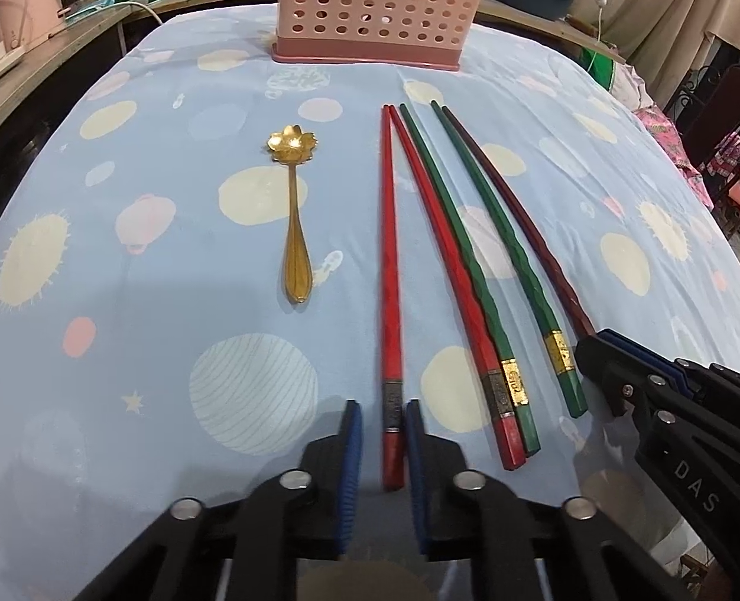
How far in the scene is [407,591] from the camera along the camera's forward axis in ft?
0.30

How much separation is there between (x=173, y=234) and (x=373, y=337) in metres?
0.11

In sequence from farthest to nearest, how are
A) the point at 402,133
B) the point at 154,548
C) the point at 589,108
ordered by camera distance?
the point at 589,108
the point at 402,133
the point at 154,548

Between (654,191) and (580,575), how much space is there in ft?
1.14

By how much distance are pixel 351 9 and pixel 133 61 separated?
24.0 centimetres

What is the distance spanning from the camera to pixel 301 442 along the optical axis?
11.8 cm

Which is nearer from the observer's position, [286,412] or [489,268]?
[286,412]

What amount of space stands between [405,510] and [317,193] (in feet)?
0.49

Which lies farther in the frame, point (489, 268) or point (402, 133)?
point (402, 133)

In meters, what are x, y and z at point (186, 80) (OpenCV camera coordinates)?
(-0.155, -0.186, 0.237)

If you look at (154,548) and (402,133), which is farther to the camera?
(402,133)

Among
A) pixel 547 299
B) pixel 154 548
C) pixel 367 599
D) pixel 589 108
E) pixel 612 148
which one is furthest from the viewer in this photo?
pixel 589 108

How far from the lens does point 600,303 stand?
169 millimetres

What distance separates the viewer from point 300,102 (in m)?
0.23

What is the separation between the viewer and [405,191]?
190 mm

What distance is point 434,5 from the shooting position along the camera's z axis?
24.1 centimetres

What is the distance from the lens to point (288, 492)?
0.224 feet

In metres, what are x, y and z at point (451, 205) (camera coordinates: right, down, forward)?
(0.042, -0.050, 0.182)

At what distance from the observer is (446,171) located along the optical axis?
0.670ft

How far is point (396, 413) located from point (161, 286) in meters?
0.11

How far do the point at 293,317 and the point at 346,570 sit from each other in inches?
3.80

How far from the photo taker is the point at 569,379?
0.454ft

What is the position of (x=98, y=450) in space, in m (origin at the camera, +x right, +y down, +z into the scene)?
(-0.105, 0.056, 0.101)
